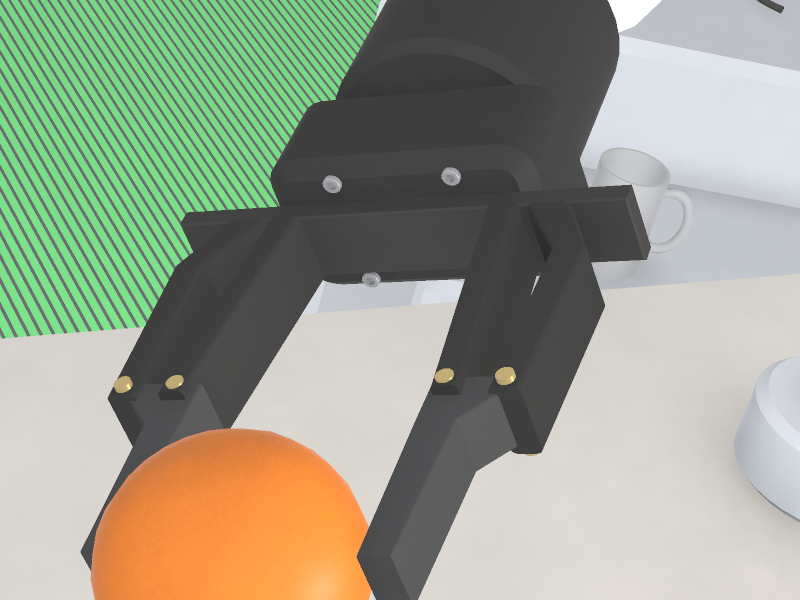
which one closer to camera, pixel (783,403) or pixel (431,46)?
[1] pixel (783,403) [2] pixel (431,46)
[2]
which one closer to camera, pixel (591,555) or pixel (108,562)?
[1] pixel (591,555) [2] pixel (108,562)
[2]
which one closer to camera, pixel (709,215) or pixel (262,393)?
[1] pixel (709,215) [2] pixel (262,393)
[2]
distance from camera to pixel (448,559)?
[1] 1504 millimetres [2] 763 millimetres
[2]
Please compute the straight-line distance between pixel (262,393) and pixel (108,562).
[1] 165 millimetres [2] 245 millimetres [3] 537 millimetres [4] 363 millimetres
[4]
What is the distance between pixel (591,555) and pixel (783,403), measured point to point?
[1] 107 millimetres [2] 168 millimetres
[1]
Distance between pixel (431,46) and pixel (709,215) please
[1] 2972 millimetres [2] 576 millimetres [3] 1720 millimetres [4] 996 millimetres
[3]
